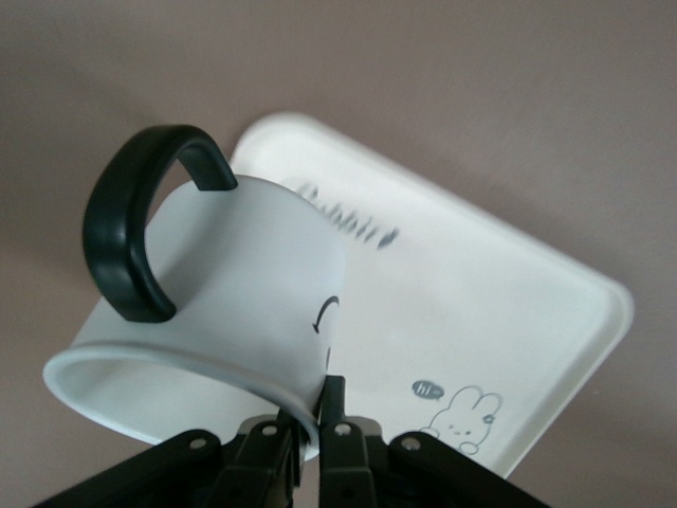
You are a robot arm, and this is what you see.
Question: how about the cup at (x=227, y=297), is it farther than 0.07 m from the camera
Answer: yes

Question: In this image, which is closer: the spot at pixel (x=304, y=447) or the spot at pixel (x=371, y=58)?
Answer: the spot at pixel (x=304, y=447)

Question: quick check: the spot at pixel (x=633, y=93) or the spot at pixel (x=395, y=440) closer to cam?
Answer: The spot at pixel (x=395, y=440), it seems.

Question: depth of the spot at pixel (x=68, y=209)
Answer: The spot at pixel (x=68, y=209) sits about 0.257 m away.

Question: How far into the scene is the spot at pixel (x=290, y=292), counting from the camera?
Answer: It's 0.137 m away.

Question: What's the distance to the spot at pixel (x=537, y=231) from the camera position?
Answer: It's 0.285 m away.

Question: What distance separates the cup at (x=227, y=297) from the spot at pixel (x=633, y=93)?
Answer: It's about 0.282 m.

